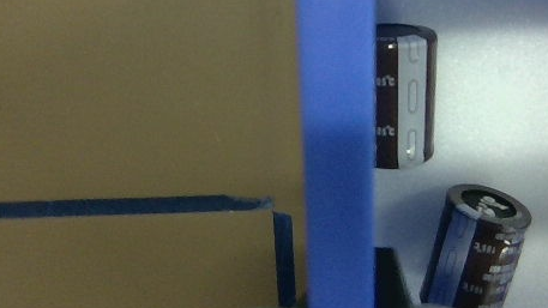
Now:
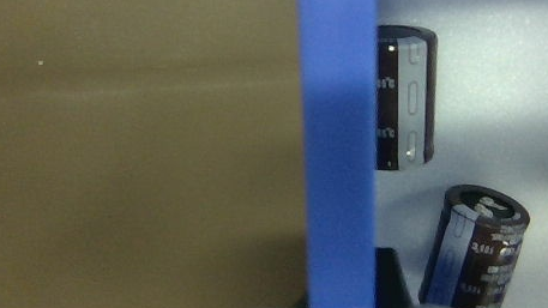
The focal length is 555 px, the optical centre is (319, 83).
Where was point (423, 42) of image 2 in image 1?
moved
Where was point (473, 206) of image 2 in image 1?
moved
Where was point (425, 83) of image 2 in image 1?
moved
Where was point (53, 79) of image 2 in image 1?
out of view
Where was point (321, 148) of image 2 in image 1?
moved
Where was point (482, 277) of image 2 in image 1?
moved
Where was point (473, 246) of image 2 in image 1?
moved
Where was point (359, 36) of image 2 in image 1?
moved
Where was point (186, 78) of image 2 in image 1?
out of view
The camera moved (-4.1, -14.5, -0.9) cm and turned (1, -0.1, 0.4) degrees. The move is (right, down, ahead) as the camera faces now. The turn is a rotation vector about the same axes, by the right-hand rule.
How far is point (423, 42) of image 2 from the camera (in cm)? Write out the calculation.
Match in image 1: it moved, so can't triangulate
Depth ≈ 19.1 cm
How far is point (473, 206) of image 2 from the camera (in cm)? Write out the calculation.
Match in image 1: it moved, so can't triangulate
Depth ≈ 20.8 cm
